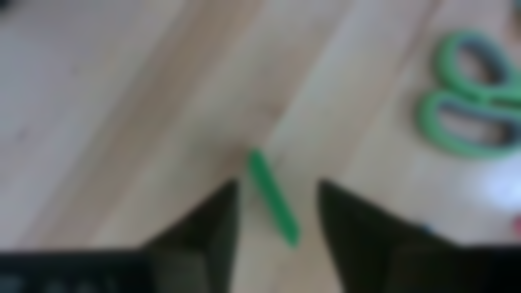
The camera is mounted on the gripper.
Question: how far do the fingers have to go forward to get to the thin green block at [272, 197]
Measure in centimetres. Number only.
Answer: 2.0

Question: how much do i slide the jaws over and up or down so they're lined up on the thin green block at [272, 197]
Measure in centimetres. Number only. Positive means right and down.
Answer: -0.4, 1.5

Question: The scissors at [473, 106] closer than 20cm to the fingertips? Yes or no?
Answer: yes

